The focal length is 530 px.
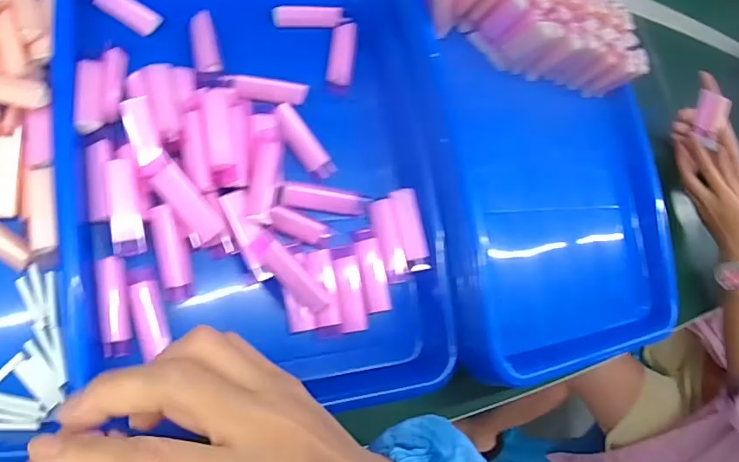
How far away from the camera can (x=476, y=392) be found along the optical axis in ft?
1.271

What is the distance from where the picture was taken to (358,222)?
0.374 metres

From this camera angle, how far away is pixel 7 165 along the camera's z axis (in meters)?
0.257

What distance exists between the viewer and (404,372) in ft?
1.173

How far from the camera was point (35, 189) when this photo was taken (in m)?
0.266

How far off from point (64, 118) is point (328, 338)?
0.217 meters

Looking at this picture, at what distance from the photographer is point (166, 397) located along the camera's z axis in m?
0.167

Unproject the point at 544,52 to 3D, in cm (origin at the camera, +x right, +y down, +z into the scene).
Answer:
(14.7, -14.3, 39.8)

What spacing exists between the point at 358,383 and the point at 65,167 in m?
0.233

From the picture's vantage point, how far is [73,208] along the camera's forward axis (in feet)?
0.864

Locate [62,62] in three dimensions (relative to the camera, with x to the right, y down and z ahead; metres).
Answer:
(-0.184, -0.110, 0.278)

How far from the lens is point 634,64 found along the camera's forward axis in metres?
0.431

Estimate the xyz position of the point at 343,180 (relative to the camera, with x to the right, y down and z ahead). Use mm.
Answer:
(-18, -34, 365)

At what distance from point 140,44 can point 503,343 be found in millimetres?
317

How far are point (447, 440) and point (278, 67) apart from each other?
0.271m

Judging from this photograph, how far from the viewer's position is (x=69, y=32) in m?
0.283
